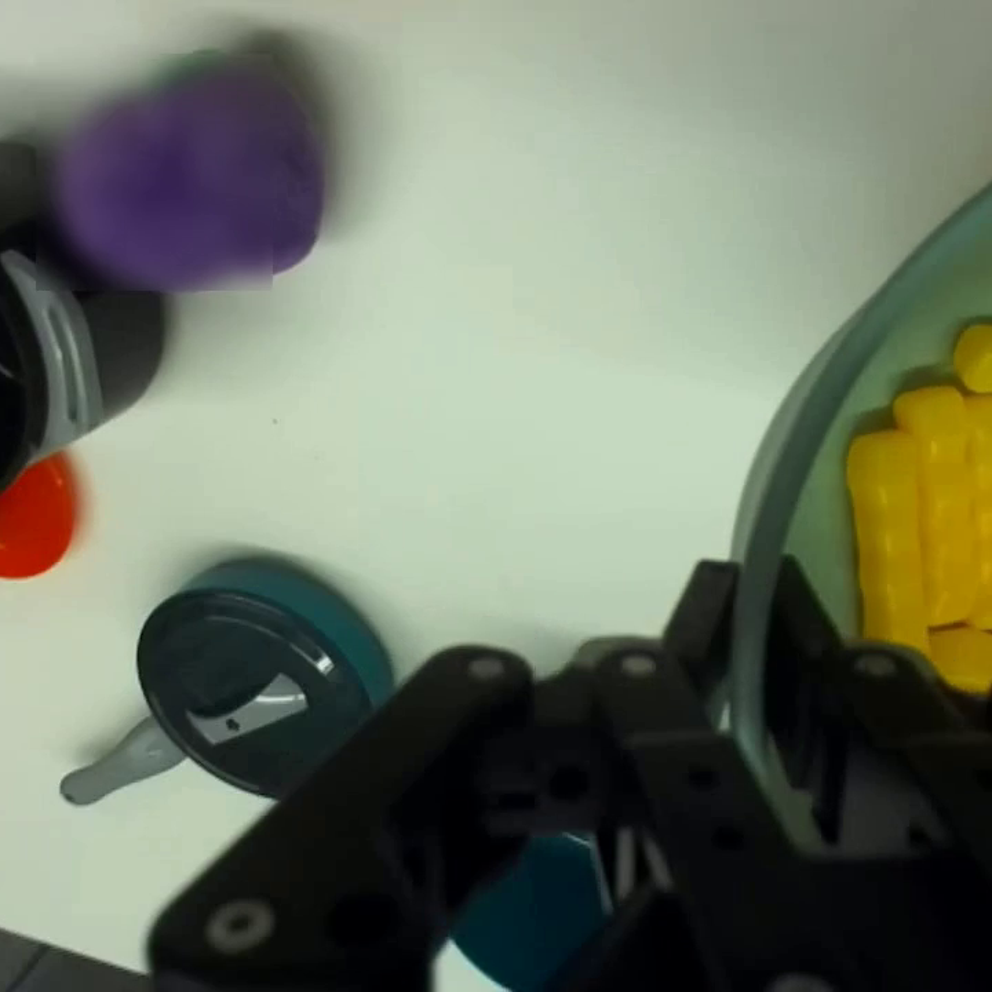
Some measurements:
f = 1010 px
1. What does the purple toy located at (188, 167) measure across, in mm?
about 81 millimeters
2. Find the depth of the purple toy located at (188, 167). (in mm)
about 299 millimeters
